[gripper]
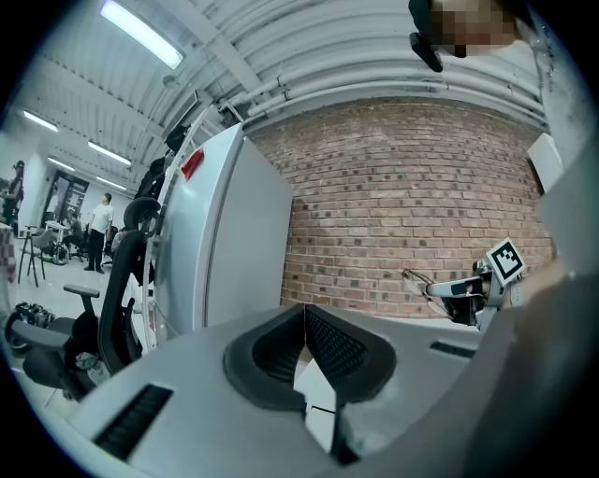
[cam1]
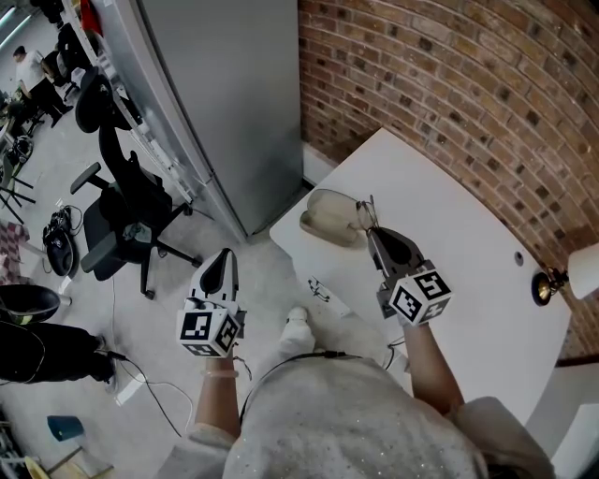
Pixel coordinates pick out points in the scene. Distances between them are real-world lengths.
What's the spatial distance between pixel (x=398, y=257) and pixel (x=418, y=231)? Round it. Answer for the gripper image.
18 cm
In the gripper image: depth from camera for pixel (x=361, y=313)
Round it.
67 cm
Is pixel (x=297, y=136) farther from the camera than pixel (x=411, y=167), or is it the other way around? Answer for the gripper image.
pixel (x=297, y=136)
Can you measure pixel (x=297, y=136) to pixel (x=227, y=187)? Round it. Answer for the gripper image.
104 cm
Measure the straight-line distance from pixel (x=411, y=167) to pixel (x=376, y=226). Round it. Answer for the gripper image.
48 cm
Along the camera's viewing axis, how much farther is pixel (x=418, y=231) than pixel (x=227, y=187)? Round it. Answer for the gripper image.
18 cm
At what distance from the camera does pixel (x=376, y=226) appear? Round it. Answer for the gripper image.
74 cm
